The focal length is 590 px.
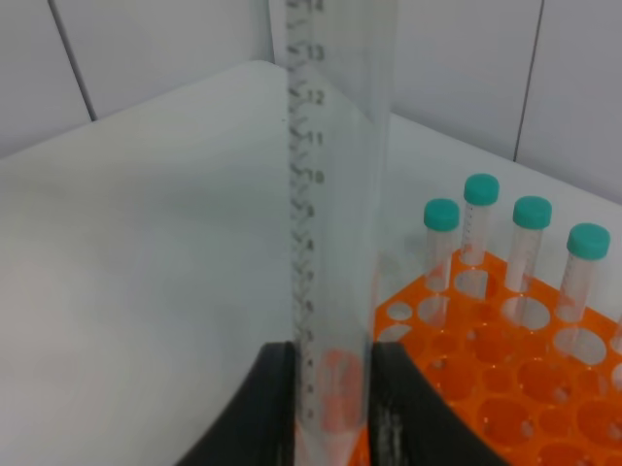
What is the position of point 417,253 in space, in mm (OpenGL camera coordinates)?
(86, -16, -487)

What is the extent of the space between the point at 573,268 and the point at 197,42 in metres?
0.555

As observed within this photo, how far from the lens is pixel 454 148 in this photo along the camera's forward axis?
60.8 cm

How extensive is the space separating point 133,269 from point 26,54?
28.1cm

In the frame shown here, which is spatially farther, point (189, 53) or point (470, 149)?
point (189, 53)

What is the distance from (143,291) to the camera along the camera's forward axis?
0.471m

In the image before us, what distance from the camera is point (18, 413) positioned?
15.33 inches

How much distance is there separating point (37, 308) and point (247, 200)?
0.201 metres

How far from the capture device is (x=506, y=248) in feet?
1.593

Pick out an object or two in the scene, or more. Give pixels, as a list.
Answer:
- clear tube [336, 244]
- rack [506, 387]

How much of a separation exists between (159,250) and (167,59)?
0.312 meters

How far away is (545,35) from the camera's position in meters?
0.492

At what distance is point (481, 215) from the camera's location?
0.382m

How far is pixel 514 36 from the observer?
1.680ft

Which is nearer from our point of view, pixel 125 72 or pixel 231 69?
pixel 125 72

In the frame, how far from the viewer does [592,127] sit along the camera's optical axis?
50.4 centimetres

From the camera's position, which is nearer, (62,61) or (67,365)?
(67,365)

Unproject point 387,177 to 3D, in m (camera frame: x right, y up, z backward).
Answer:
(0.072, 0.055, -0.575)
